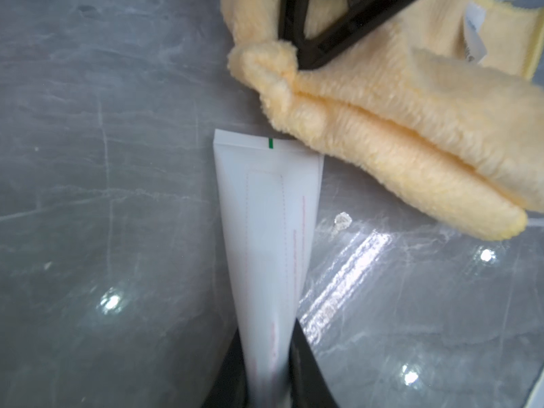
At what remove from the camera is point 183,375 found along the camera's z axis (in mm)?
92

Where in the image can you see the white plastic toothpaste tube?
[269,218]

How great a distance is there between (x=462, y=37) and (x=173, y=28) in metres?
0.149

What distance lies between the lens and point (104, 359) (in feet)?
0.291

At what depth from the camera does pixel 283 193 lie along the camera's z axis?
8.9cm

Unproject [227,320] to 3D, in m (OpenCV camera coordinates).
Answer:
(-0.019, 0.045, 0.096)

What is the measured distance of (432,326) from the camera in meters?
0.108

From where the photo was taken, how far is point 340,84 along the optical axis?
0.272ft

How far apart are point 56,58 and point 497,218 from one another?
0.186 metres

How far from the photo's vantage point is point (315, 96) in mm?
89

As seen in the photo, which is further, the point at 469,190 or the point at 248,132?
the point at 248,132

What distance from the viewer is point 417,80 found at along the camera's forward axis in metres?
0.076

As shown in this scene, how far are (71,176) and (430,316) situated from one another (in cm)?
16.9

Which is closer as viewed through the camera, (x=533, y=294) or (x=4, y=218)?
(x=4, y=218)

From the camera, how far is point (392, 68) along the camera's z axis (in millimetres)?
75

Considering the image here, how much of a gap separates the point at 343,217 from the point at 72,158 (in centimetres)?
12.0

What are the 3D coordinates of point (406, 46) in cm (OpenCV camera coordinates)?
(4.5, -4.9, 7.5)
